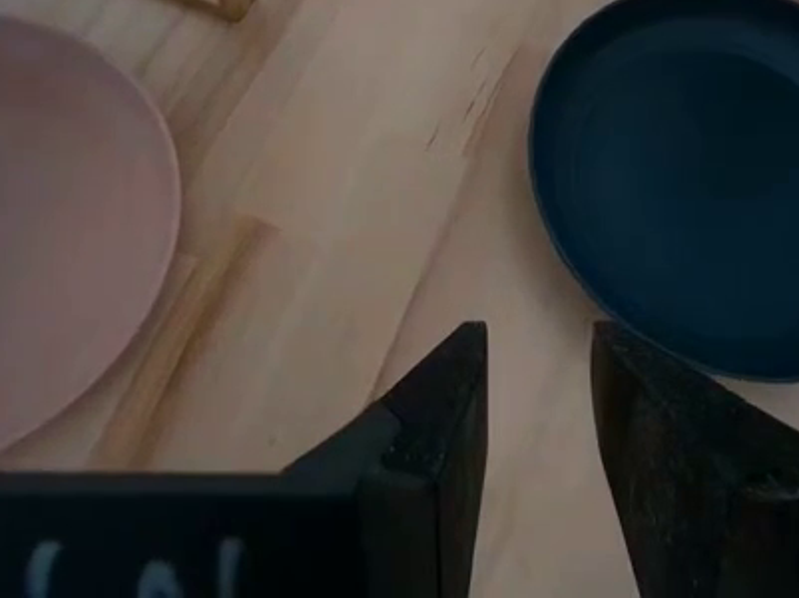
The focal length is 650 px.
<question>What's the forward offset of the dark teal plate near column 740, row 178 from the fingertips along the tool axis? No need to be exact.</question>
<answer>21 centimetres</answer>
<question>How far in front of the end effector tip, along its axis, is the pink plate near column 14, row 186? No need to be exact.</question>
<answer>17 centimetres</answer>
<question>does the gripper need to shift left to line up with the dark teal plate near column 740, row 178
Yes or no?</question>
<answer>no</answer>
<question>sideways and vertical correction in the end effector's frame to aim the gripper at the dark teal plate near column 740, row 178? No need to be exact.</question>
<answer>right: 11 centimetres, then down: 2 centimetres</answer>
